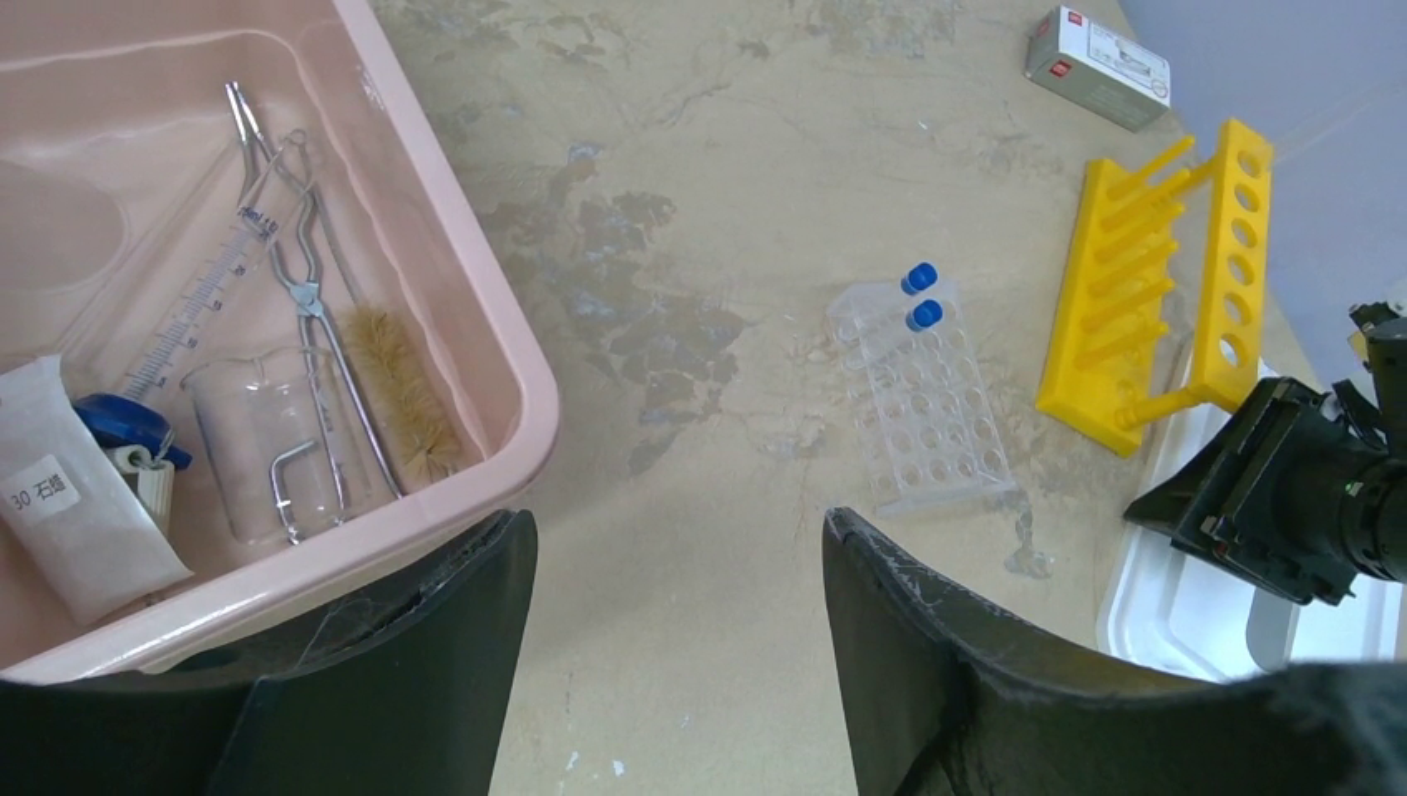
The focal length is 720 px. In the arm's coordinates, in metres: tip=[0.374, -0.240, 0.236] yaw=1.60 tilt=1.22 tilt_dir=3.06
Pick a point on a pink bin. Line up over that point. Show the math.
Pink bin: pixel (481, 282)
Where the gripper would land: (557, 616)
Error right in the picture ≈ -0.048 m
Error up in the picture ≈ 0.089 m
Picture right, in the arm's axes = (cos(yaw), sin(yaw)) = (cos(1.60), sin(1.60)) = (-0.029, 1.000)
Picture up, in the arm's axes = (-sin(yaw), cos(yaw)) = (-1.000, -0.029)
Move = error right · picture right + error up · picture up = -0.048 · (-0.029, 1.000) + 0.089 · (-1.000, -0.029) = (-0.088, -0.051) m
Goal = tip + move = (0.374, -0.240) + (-0.088, -0.051) = (0.286, -0.291) m
Distance to move = √((-0.088)² + (-0.051)²) = 0.102 m
Lined up to begin with (within 0.02 m)? 0.102 ≥ 0.02, so no
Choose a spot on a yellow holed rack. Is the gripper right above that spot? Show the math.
Yellow holed rack: pixel (1223, 292)
Where the gripper would land: (557, 616)
Error right in the picture ≈ 0.371 m
Error up in the picture ≈ 0.192 m
Picture right, in the arm's axes = (cos(yaw), sin(yaw)) = (cos(1.60), sin(1.60)) = (-0.029, 1.000)
Picture up, in the arm's axes = (-sin(yaw), cos(yaw)) = (-1.000, -0.029)
Move = error right · picture right + error up · picture up = 0.371 · (-0.029, 1.000) + 0.192 · (-1.000, -0.029) = (-0.203, 0.365) m
Goal = tip + move = (0.374, -0.240) + (-0.203, 0.365) = (0.171, 0.125) m
Distance to move = √((-0.203)² + 0.365²) = 0.418 m
Lined up (within 0.02 m)? 0.418 ≥ 0.02, so no
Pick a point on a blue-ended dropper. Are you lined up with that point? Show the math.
Blue-ended dropper: pixel (125, 418)
Where the gripper would land: (557, 616)
Error right in the picture ≈ -0.174 m
Error up in the picture ≈ 0.061 m
Picture right, in the arm's axes = (cos(yaw), sin(yaw)) = (cos(1.60), sin(1.60)) = (-0.029, 1.000)
Picture up, in the arm's axes = (-sin(yaw), cos(yaw)) = (-1.000, -0.029)
Move = error right · picture right + error up · picture up = -0.174 · (-0.029, 1.000) + 0.061 · (-1.000, -0.029) = (-0.056, -0.176) m
Goal = tip + move = (0.374, -0.240) + (-0.056, -0.176) = (0.318, -0.416) m
Distance to move = √((-0.056)² + (-0.176)²) = 0.185 m
Lined up (within 0.02 m)? 0.185 ≥ 0.02, so no
